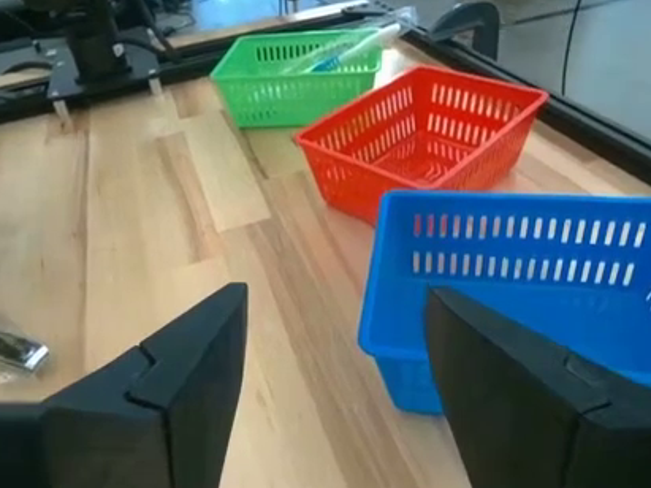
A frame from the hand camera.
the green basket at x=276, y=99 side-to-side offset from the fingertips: 3.1 cm left
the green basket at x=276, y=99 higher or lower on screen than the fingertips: higher
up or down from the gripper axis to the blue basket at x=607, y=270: down
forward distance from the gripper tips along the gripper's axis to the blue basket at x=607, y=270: 14.5 cm
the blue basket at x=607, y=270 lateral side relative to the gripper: right
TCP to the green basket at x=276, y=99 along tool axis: 37.8 cm
